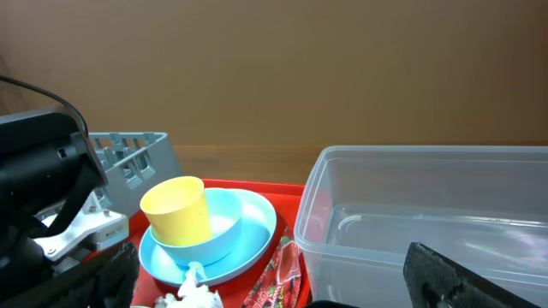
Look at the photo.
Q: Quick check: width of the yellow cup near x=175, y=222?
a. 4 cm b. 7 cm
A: b. 7 cm
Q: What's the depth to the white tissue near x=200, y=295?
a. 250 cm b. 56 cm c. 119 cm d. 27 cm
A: d. 27 cm
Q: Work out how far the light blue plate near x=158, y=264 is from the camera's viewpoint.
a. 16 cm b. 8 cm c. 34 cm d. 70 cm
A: c. 34 cm
